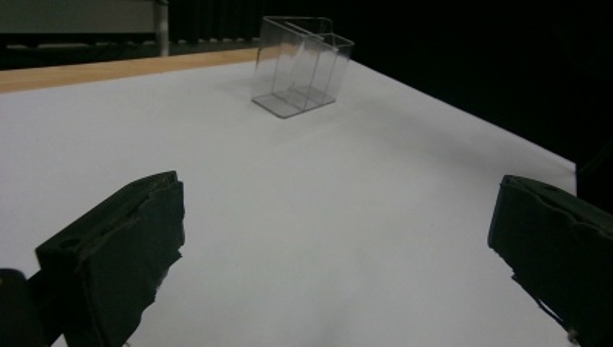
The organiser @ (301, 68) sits 361 mm from the camera.
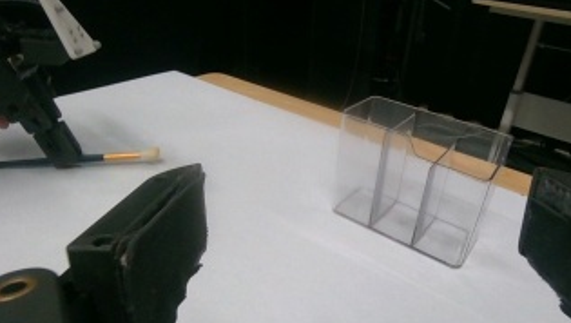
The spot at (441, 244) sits 308 mm from the camera.
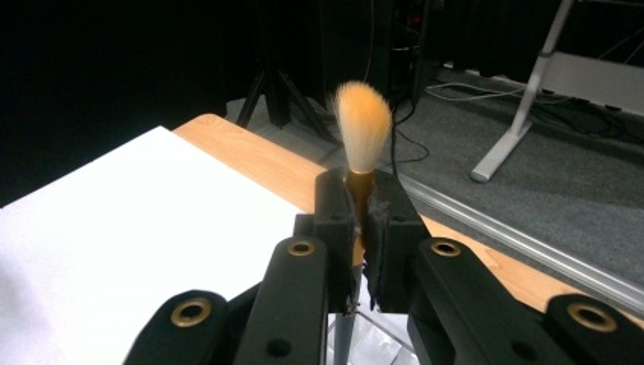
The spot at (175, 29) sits 1188 mm from the camera.
